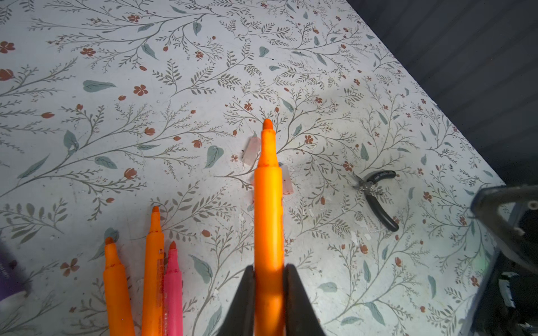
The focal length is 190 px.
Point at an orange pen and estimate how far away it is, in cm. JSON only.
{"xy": [268, 173], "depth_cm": 8.9}
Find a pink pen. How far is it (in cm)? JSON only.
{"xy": [172, 289], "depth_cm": 16.4}
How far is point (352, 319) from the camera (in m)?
0.212
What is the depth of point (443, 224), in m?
0.313
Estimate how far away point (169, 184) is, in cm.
20.9
